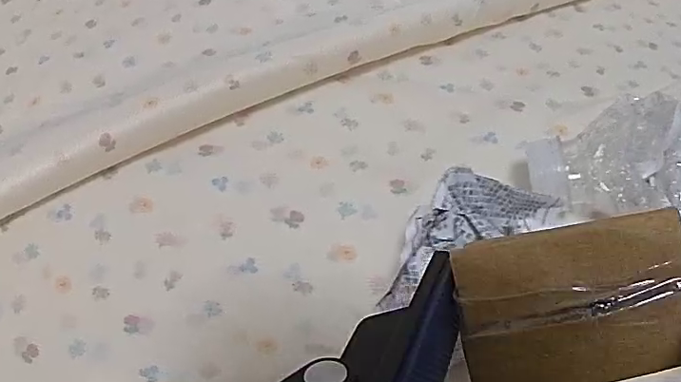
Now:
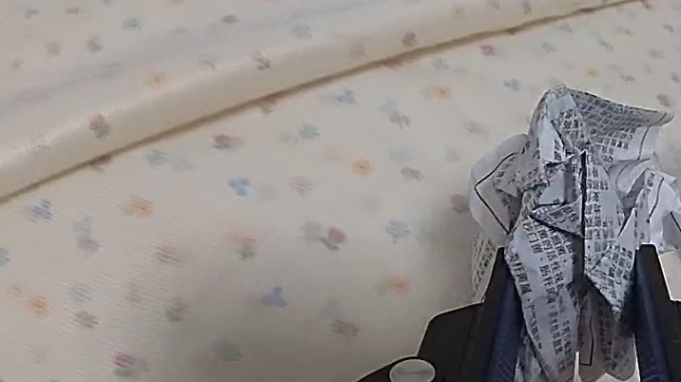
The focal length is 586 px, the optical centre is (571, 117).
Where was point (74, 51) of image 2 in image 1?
[83, 88]
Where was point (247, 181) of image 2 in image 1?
[226, 178]
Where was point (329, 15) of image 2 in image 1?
[288, 42]
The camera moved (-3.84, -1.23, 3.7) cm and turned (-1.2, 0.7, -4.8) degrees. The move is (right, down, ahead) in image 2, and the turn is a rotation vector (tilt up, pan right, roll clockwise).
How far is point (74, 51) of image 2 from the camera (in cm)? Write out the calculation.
In image 1: (83, 88)
Lens distortion: too large to triangulate
Estimated depth ≈ 16.9 cm
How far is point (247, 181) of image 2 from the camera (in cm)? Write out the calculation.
In image 1: (226, 178)
Lens distortion: too large to triangulate
Estimated depth ≈ 17.2 cm
